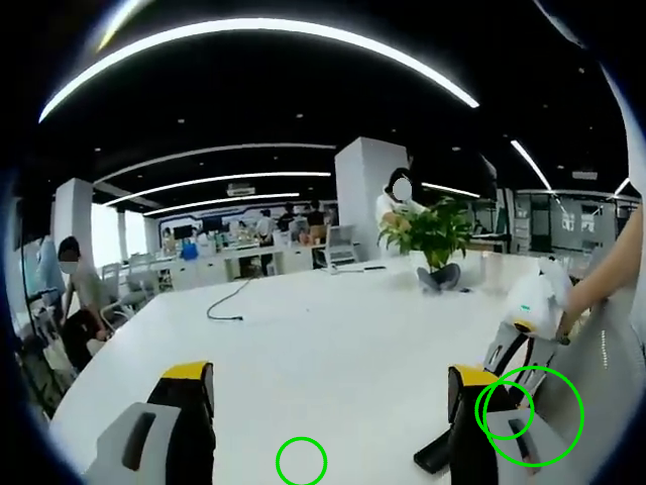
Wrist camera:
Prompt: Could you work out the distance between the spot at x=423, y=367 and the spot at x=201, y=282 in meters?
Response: About 2.61 metres.

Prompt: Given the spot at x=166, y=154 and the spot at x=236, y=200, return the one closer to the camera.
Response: The spot at x=166, y=154.

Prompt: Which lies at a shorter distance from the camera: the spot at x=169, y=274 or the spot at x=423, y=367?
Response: The spot at x=423, y=367.

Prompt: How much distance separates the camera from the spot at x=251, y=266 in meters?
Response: About 4.76 metres.

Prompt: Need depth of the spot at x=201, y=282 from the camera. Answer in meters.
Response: About 2.23 metres.

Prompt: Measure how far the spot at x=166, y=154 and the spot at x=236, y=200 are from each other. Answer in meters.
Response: About 2.33 metres.

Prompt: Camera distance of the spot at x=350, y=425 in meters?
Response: About 0.21 metres.

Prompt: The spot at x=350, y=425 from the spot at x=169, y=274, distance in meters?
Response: About 2.92 metres.

